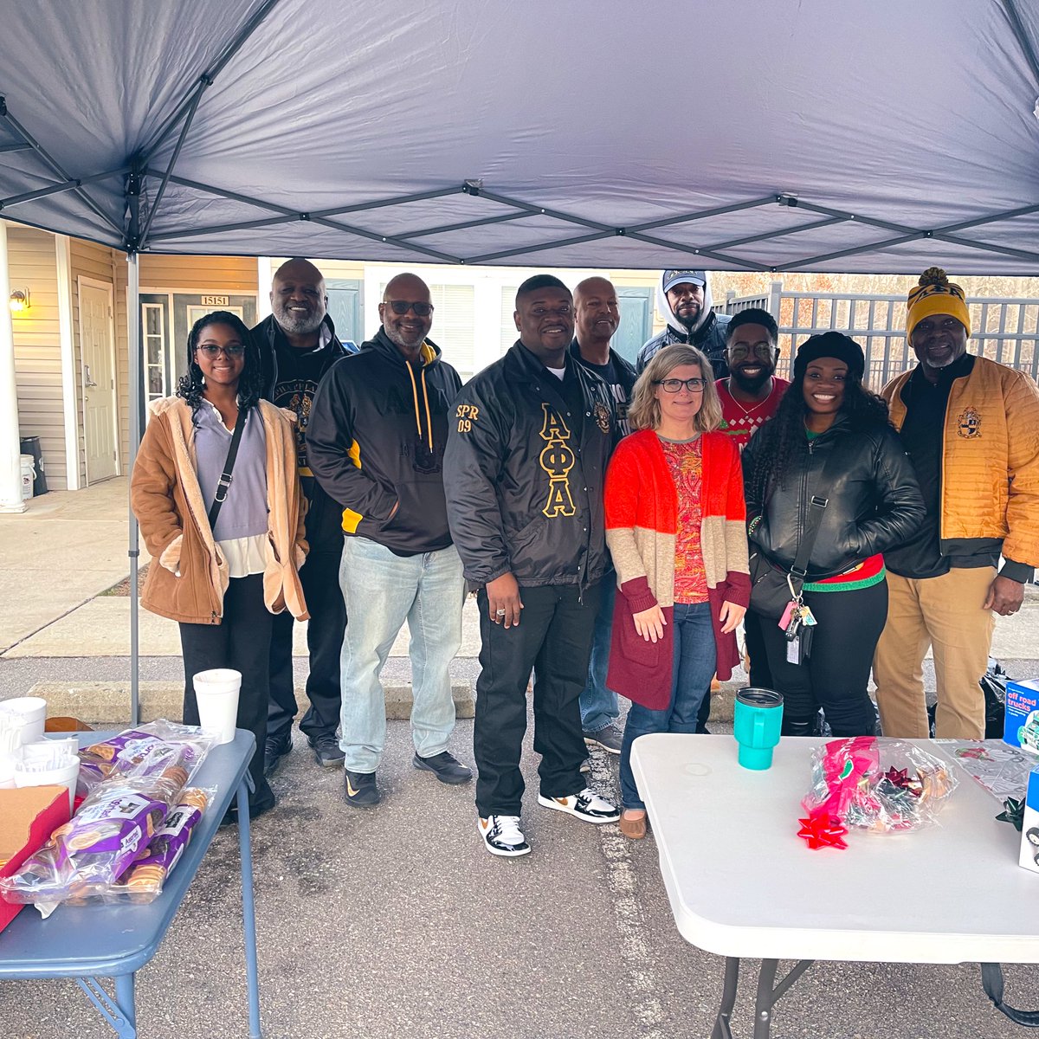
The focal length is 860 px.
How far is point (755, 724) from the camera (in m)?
1.938
